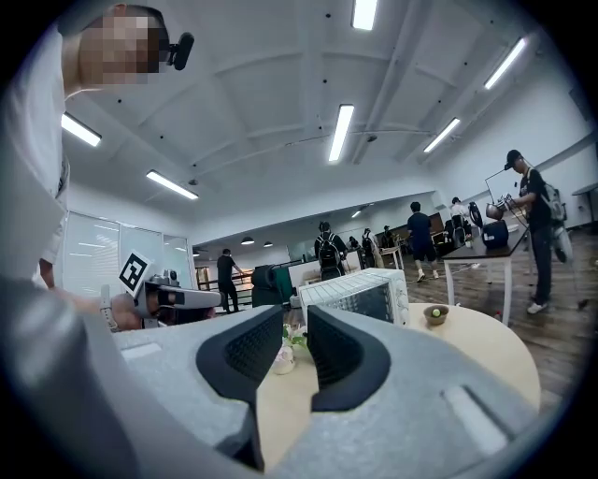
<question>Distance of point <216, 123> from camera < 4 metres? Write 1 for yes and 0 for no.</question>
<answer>1</answer>
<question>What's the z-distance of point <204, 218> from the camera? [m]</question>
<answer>About 3.9 metres.</answer>
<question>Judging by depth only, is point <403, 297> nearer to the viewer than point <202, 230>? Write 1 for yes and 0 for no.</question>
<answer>1</answer>
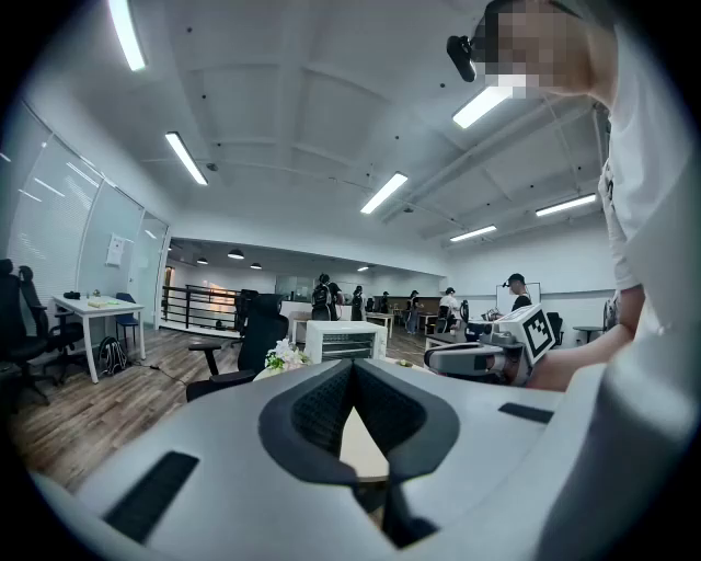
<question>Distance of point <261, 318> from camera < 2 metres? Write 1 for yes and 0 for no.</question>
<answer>1</answer>
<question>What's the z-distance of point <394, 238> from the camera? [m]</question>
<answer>About 4.8 metres.</answer>
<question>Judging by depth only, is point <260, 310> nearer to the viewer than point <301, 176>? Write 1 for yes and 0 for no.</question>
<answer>1</answer>
